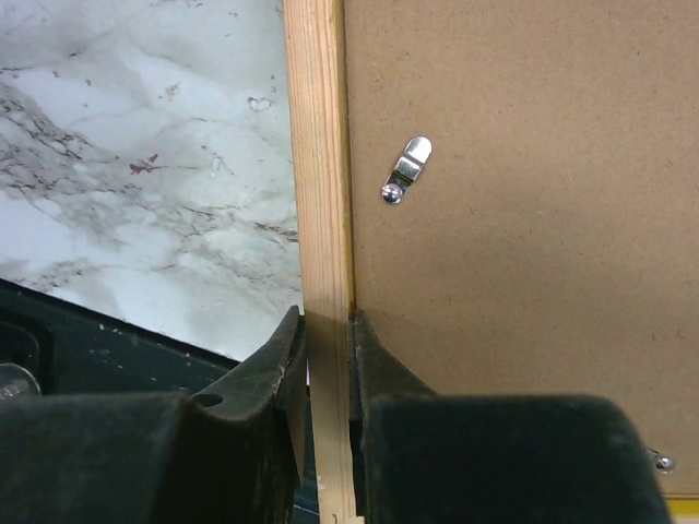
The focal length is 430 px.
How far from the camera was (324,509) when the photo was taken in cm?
15.7

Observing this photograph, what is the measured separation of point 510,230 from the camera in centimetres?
14.3

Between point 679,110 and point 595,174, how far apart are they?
0.102 ft

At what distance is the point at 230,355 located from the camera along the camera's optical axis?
0.661 feet

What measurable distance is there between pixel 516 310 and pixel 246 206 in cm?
11.5

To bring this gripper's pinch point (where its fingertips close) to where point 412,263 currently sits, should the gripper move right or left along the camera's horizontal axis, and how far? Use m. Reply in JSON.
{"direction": "right", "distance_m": 0.026}

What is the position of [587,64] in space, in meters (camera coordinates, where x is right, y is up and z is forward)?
(0.072, 0.062, 0.130)

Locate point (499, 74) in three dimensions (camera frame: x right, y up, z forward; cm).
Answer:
(4.5, 5.9, 13.1)

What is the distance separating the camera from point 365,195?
140mm

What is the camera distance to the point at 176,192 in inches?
7.25

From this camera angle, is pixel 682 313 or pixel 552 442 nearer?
pixel 552 442

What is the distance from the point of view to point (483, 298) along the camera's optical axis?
14.9cm

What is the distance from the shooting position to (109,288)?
201 mm

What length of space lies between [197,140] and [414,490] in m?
0.176

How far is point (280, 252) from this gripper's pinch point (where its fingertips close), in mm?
51

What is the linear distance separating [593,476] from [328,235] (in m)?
0.110

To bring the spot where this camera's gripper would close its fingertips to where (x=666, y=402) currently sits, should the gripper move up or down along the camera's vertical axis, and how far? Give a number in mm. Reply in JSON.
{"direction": "down", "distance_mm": 32}

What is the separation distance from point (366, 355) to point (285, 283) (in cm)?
9.5

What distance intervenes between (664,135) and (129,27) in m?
0.199

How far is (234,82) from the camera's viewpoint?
16.9 cm

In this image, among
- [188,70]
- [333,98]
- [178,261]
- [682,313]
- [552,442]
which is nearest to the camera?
[552,442]

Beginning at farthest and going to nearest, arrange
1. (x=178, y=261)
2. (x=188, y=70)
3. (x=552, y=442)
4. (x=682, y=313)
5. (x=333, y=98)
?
1. (x=178, y=261)
2. (x=188, y=70)
3. (x=682, y=313)
4. (x=333, y=98)
5. (x=552, y=442)

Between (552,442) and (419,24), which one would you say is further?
(419,24)

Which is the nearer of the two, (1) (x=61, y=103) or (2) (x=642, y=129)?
(2) (x=642, y=129)

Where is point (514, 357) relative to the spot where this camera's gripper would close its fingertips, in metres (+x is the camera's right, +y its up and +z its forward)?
(0.064, -0.014, 0.005)

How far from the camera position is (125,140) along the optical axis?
0.595 feet

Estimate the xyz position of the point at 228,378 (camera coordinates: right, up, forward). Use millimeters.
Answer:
(-26, -23, 88)
